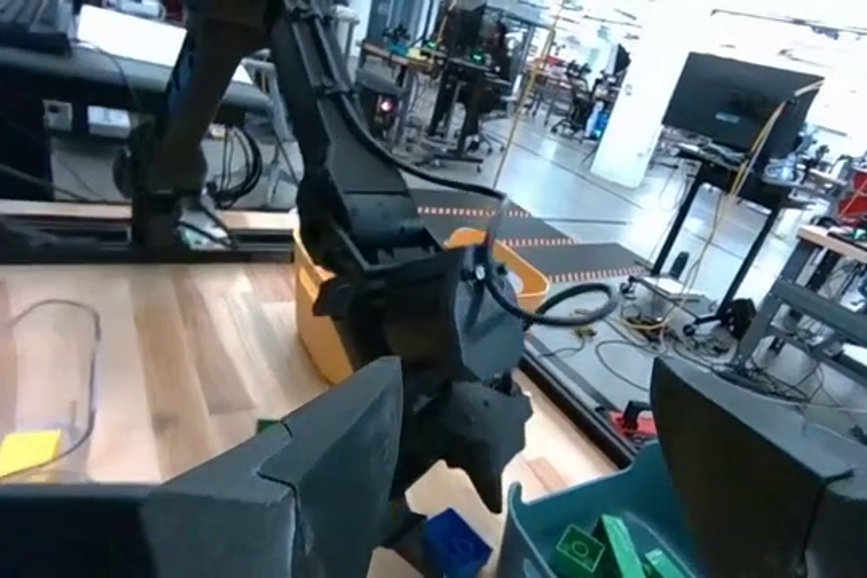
(1) Would a left-to-right scan of this photo reach the blue block at <459, 551> before the yellow block at <28, 448>?
Solution: no
(2) Horizontally speaking, is the yellow block at <28, 448> between the green block at <577, 551> and the right edge of the image?
Solution: no
(3) With pixel x growing to the right, is the gripper's x-coordinate larger or smaller than the green block at <577, 551>'s in the camera image?
Solution: smaller
